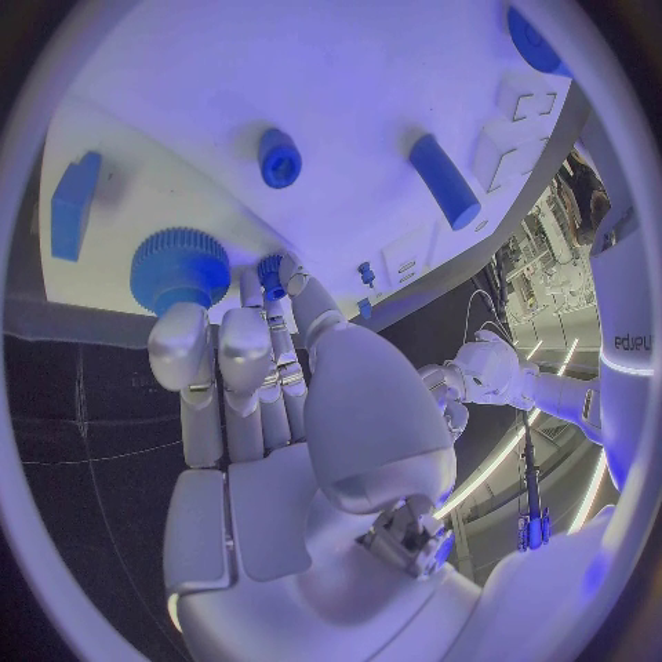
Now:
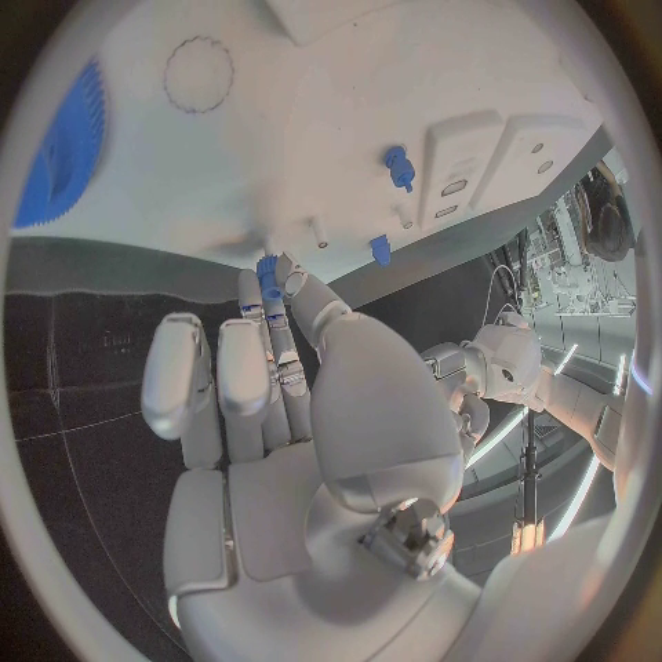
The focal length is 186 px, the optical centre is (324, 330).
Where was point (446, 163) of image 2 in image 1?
[396, 259]
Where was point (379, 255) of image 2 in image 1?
[364, 313]
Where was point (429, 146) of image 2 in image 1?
[383, 256]
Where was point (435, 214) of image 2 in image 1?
[399, 280]
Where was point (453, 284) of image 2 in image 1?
[440, 312]
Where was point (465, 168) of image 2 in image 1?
[411, 255]
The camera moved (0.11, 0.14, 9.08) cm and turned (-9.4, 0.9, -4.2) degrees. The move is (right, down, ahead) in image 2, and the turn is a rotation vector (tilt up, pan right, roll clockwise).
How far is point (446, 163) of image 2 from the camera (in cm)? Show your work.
Same point in image 1: (396, 259)
Lens distortion: too large to triangulate
Depth by eye ≈ 8.7 cm
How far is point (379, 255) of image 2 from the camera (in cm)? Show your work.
Same point in image 1: (364, 313)
Lens distortion: too large to triangulate
Depth by eye ≈ 18.7 cm
